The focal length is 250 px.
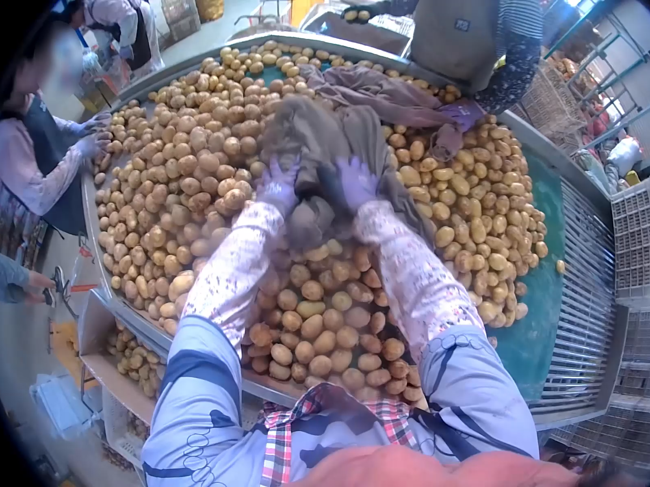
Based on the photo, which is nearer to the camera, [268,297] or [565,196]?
[268,297]

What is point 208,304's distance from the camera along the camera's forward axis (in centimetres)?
26.6

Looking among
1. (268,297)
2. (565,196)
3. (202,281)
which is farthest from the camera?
(565,196)

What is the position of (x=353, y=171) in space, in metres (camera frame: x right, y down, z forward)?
(0.055, -0.146, 0.488)

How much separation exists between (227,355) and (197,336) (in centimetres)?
3.8

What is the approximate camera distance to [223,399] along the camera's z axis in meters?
0.189

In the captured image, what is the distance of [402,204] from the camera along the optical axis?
530mm

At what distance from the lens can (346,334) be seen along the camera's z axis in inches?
18.22

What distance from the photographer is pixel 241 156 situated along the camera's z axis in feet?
1.831

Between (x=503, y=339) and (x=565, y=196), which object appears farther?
(x=565, y=196)

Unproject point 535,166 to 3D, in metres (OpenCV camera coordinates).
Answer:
(0.721, -0.278, 0.607)

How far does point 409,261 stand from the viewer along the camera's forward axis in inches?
13.41

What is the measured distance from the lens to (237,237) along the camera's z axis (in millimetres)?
355

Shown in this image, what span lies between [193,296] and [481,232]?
0.569 metres

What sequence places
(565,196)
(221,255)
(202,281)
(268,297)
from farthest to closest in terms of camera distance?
(565,196) > (268,297) > (221,255) > (202,281)

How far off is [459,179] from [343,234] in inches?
12.36

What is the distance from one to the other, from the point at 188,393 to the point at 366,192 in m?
0.417

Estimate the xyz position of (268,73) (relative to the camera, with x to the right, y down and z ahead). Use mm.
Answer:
(-206, -570, 685)

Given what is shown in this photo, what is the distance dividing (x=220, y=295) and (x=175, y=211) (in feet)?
1.081

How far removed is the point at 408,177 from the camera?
0.547 m

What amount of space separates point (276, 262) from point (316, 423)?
12.99 inches

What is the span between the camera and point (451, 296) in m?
0.277
